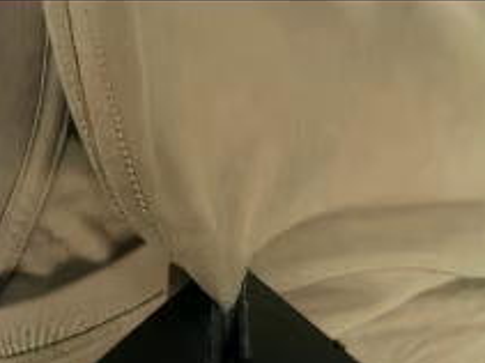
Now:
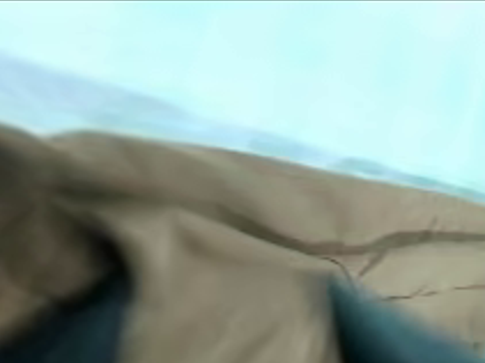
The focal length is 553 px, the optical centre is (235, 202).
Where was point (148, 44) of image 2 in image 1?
out of view
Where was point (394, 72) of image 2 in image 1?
out of view
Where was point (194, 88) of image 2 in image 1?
out of view
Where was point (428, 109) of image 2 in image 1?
out of view
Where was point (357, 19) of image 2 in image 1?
out of view
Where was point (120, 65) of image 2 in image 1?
out of view
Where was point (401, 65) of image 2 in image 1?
out of view
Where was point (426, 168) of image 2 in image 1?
out of view
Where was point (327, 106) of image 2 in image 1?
out of view
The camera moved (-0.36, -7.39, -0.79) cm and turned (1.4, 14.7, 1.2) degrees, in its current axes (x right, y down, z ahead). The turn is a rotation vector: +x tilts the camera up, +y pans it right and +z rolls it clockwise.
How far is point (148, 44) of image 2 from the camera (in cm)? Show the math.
Match in image 1: out of view, so can't triangulate
Depth by eye ≈ 20.5 cm
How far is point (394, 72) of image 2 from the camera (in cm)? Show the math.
Match in image 1: out of view, so can't triangulate
Depth by eye ≈ 31.8 cm
